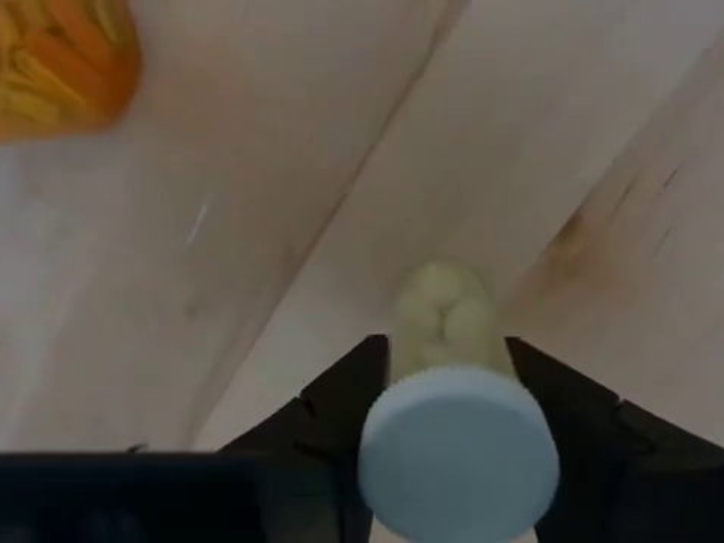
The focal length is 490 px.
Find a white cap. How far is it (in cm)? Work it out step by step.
Position in the image: (457, 451)
Opposite edges: (359, 454), (557, 454)
Apparent size = 557 - 359 = 198 px
Real size ≈ 2.5 cm
Distance = focal length · real size / apparent size = 490 · 2.5 / 198 = 6.2 cm
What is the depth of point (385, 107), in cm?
9.9
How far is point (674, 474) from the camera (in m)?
0.05
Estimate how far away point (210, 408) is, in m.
0.12
